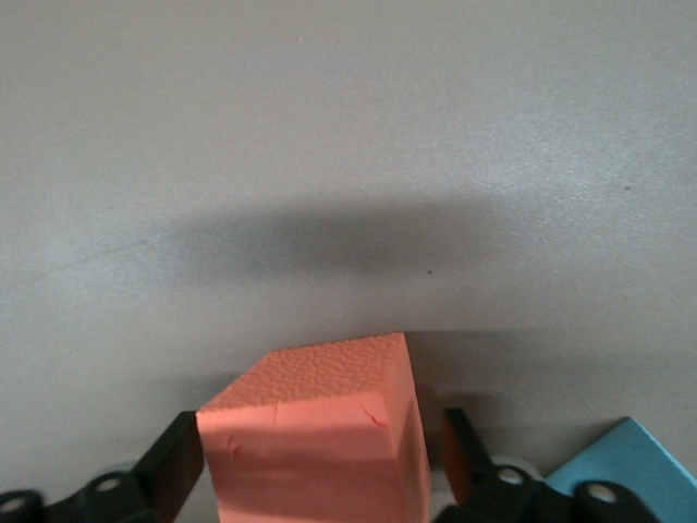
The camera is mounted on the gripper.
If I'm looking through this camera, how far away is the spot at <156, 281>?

about 0.190m

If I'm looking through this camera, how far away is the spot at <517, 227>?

about 0.152m

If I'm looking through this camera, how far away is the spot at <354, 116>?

about 0.161m

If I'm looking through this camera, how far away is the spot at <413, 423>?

about 0.150m

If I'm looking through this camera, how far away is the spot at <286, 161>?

about 0.169m

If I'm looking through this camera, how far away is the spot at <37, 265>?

about 0.204m

